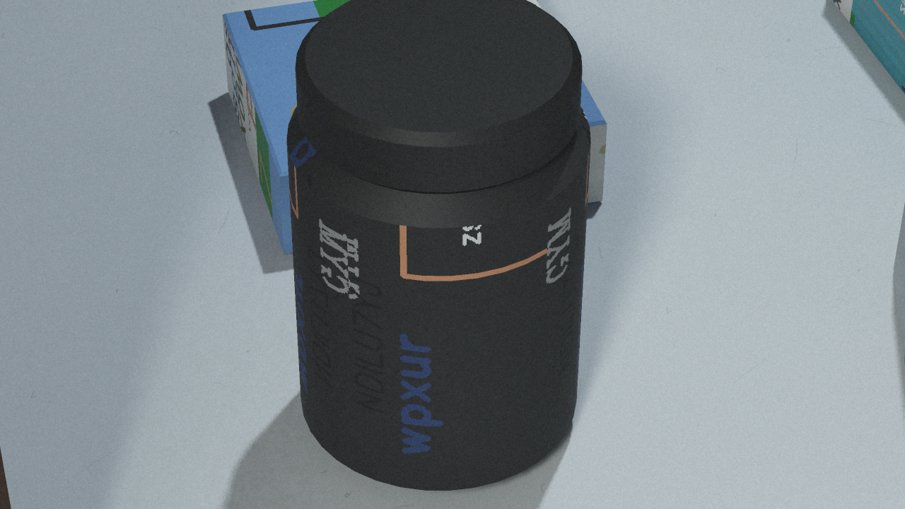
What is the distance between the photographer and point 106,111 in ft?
1.949

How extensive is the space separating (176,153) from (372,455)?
0.459 feet

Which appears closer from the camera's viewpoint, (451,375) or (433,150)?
(433,150)

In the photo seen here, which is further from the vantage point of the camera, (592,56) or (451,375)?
(592,56)

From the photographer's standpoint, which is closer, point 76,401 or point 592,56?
point 76,401

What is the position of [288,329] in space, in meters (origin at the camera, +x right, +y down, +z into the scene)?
(-0.040, 0.018, 0.525)

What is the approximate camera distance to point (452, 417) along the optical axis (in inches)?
18.14

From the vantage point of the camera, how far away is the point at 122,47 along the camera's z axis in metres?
0.618

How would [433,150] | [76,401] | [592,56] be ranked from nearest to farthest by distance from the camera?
[433,150] < [76,401] < [592,56]

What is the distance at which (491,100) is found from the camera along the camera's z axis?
0.427 metres

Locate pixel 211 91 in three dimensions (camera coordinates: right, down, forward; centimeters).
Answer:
(-6.7, -4.5, 60.2)

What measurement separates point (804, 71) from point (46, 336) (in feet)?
0.744

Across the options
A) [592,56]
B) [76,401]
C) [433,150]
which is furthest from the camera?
[592,56]

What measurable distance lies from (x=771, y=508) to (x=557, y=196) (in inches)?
3.68

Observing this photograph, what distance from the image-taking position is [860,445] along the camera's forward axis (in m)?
0.495

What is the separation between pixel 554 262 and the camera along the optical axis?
448 millimetres

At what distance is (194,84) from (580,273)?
178 millimetres

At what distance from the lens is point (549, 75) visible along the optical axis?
43.4 cm

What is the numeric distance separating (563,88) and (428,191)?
3.4 centimetres

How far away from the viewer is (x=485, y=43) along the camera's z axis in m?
0.443

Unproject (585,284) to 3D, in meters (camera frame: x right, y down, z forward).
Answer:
(0.033, 0.007, 0.538)

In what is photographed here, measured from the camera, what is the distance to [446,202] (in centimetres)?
42.9

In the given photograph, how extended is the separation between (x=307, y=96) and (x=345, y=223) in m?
0.026
